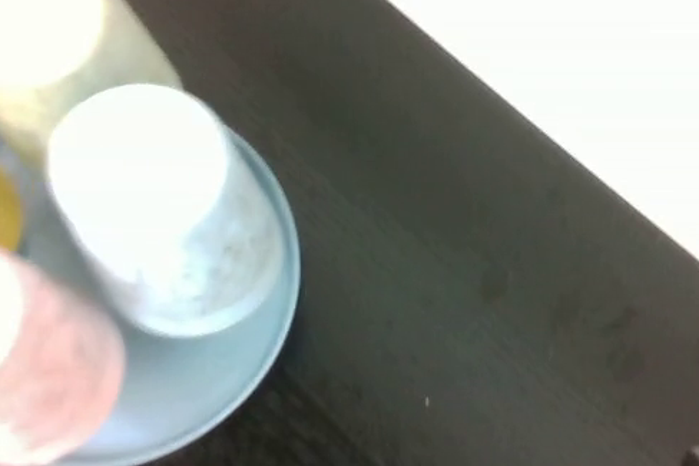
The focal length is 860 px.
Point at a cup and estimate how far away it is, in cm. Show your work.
Pixel: (171, 218)
Edge pixels: (85, 256), (244, 162)
Apparent span = √((244 − 85)² + (256 − 162)²) = 185 px
True span ≈ 7.0 cm
Depth = focal length × true span ÷ apparent span = 860 × 7.0 ÷ 185 = 32.5 cm
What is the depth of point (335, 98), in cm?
46.4
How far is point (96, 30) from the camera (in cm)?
32.0
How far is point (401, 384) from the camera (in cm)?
42.1
